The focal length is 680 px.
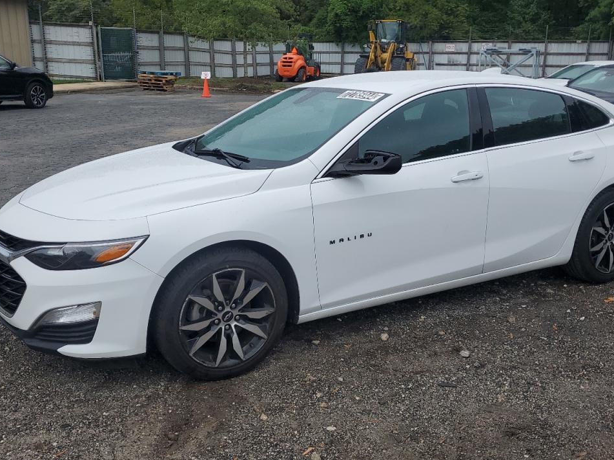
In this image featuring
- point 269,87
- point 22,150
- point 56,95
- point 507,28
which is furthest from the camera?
point 507,28

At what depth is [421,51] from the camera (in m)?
37.9

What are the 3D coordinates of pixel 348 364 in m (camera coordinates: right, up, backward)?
(0.24, -0.78, -3.92)

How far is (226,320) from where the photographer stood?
11.9 ft

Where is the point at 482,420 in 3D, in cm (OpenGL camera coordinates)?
(87, -95, -335)

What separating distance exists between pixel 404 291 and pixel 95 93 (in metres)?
22.1

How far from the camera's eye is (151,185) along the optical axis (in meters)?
3.77

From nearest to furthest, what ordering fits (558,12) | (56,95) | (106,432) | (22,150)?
(106,432) → (22,150) → (56,95) → (558,12)

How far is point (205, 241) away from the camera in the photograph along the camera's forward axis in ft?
11.5

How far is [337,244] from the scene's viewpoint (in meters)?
3.88

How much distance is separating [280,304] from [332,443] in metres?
0.87

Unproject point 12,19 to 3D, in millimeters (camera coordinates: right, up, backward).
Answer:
(-11595, 8321, -26857)

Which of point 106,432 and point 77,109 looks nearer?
point 106,432

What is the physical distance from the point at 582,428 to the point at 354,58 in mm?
38863

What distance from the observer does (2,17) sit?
26.4 metres

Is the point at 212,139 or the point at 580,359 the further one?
the point at 212,139

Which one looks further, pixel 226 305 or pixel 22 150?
pixel 22 150

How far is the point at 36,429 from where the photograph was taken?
331cm

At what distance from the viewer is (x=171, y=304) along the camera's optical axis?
345cm

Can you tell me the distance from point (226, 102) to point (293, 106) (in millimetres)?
17221

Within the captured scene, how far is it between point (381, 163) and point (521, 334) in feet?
4.97

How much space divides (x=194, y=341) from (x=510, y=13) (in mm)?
49083

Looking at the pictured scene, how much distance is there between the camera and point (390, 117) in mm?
4131
